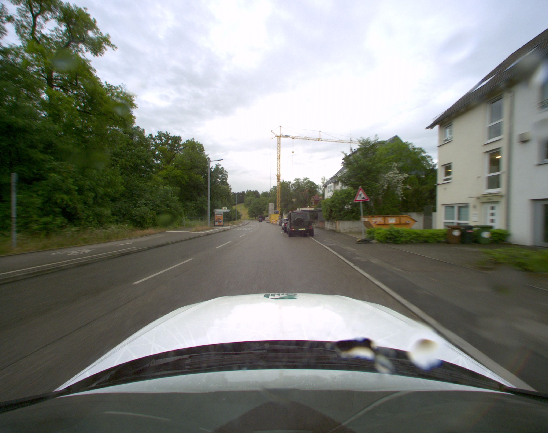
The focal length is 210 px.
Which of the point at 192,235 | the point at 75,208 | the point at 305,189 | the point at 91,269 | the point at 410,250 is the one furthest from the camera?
the point at 305,189

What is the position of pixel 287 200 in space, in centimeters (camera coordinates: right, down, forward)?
(361, -571, 7788)

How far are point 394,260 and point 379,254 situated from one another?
1.04 metres

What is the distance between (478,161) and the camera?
12.1 m

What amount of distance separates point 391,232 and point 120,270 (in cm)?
1145

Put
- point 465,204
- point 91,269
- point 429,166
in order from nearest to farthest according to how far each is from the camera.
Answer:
point 91,269
point 465,204
point 429,166

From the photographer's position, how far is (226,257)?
8133 millimetres

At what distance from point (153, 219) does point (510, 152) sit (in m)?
26.4

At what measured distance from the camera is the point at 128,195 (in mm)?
21226

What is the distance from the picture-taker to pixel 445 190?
14595mm

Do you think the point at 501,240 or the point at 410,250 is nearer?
the point at 410,250

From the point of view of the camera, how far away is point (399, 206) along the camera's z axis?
18908mm

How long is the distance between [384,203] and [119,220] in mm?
24211

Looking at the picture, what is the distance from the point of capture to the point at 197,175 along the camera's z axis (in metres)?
40.8

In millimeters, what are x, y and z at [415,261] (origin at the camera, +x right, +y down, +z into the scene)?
(4147, 1379, 6181)

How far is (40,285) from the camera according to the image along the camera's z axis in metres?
5.04

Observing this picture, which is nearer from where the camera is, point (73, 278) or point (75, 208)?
point (73, 278)

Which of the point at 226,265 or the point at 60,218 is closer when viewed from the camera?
the point at 226,265

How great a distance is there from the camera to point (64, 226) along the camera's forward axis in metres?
11.1

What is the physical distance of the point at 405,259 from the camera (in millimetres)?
6620

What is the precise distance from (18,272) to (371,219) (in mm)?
16898

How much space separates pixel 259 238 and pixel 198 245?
464 centimetres

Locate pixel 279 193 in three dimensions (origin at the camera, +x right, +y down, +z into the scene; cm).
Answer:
(66, -760, 7337)
